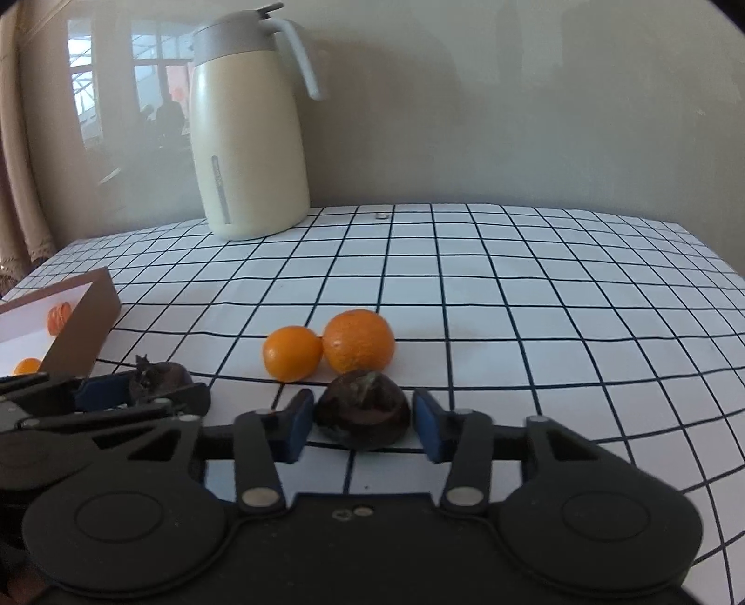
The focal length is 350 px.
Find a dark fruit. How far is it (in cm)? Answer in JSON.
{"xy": [363, 412], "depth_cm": 12.8}
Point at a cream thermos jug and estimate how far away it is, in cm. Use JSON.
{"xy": [247, 144], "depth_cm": 31.8}
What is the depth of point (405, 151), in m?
0.41
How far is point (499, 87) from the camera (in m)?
0.34
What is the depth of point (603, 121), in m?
0.34
